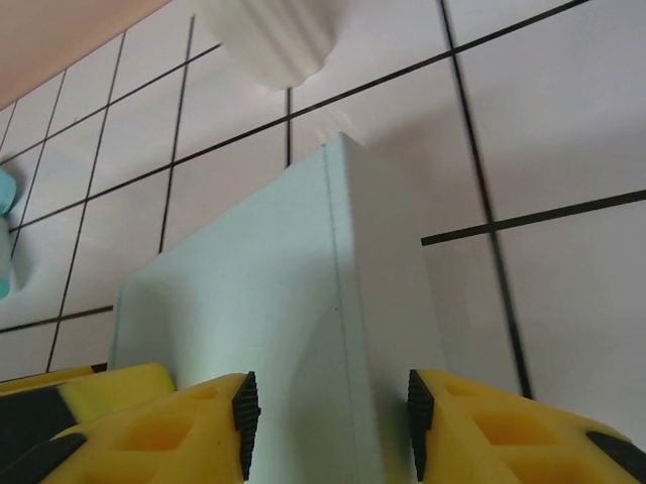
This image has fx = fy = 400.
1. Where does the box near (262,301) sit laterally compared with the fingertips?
2.1cm to the left
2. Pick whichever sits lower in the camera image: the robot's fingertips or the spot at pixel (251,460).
The spot at pixel (251,460)
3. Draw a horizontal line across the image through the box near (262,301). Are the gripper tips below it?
Yes
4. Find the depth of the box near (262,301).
Approximately 12.4cm
